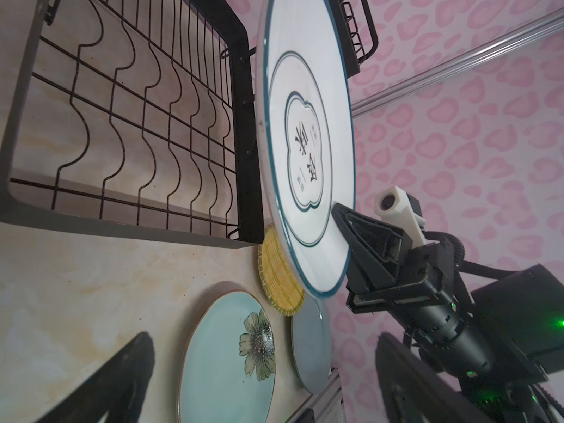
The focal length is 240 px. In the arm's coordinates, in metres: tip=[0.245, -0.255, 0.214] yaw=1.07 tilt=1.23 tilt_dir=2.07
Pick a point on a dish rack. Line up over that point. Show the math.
Dish rack: at (128, 156)
Spot straight below the gripper: (48, 343)
Error right in the image ~ 0.016 m
Error up in the image ~ 0.184 m
Image right, in the arm's axes = (cos(yaw), sin(yaw)) = (cos(1.07), sin(1.07)) = (0.480, 0.877)
Image up, in the arm's axes = (-sin(yaw), cos(yaw)) = (-0.877, 0.480)
Move = error right * image right + error up * image up = 0.016 * (0.480, 0.877) + 0.184 * (-0.877, 0.480) = (-0.154, 0.102) m
Target = tip + move = (0.245, -0.255) + (-0.154, 0.102) = (0.091, -0.153) m
Distance to move = sqrt((-0.154)**2 + 0.102**2) = 0.185 m
Already lined up (within 0.02 m)? 0.185 >= 0.02, so no
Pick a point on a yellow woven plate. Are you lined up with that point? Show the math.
Yellow woven plate: at (283, 291)
Spot straight below the gripper: (48, 343)
Error right in the image ~ 0.358 m
Error up in the image ~ 0.080 m
Image right, in the arm's axes = (cos(yaw), sin(yaw)) = (cos(1.07), sin(1.07)) = (0.480, 0.877)
Image up, in the arm's axes = (-sin(yaw), cos(yaw)) = (-0.877, 0.480)
Move = error right * image right + error up * image up = 0.358 * (0.480, 0.877) + 0.080 * (-0.877, 0.480) = (0.102, 0.352) m
Target = tip + move = (0.245, -0.255) + (0.102, 0.352) = (0.347, 0.097) m
Distance to move = sqrt(0.102**2 + 0.352**2) = 0.366 m
Lined up (within 0.02 m)? 0.366 >= 0.02, so no
